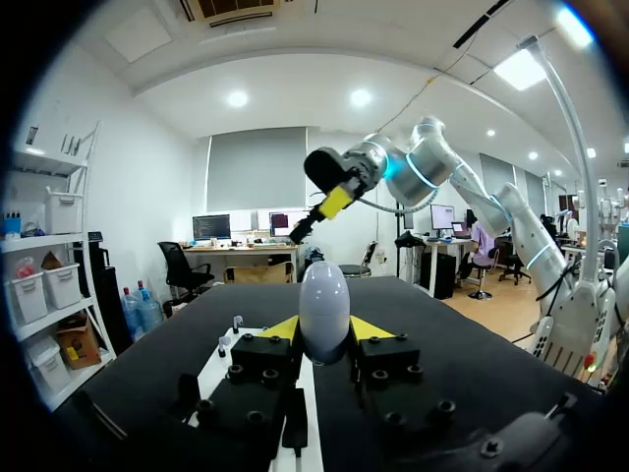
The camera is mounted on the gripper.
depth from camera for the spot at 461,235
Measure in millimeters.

The depth is 2258 millimeters.

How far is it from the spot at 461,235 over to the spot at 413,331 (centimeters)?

~252.0 centimeters

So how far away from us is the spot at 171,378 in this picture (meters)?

0.182 meters or so.

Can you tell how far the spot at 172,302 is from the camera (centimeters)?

The camera is 159.2 centimeters from the spot at 172,302.

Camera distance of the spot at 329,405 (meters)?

About 0.179 meters.

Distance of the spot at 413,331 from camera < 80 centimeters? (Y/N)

Y

